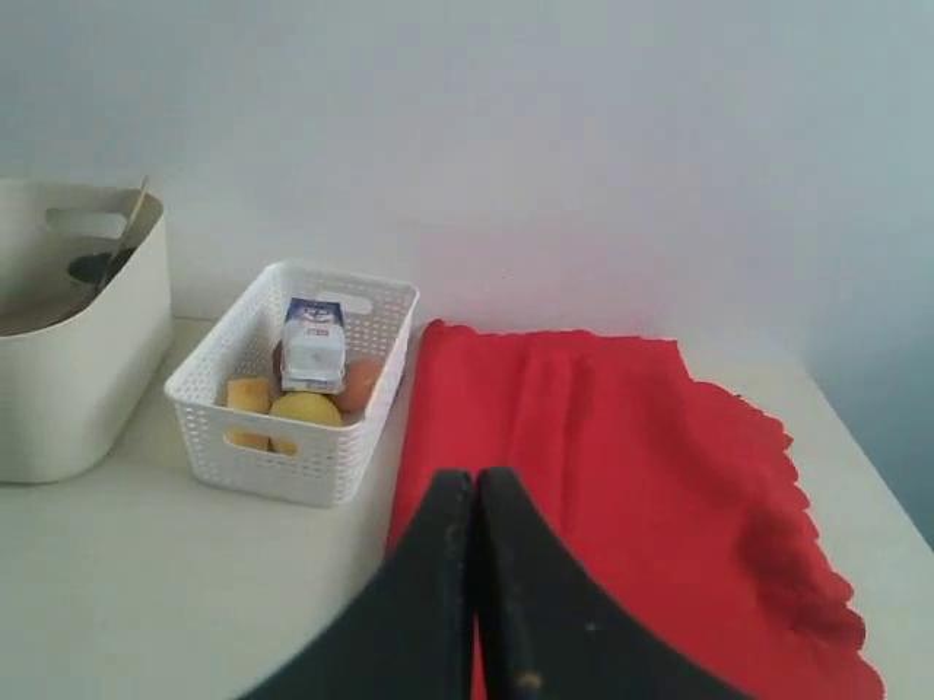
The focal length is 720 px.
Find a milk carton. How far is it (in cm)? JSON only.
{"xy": [311, 343], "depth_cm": 56.8}
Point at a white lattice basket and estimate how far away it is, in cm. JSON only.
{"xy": [291, 423], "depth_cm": 49.8}
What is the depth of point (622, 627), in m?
0.07
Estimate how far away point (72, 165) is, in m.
0.66
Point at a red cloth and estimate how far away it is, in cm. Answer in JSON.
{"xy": [613, 438], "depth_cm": 62.4}
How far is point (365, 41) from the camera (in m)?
0.59
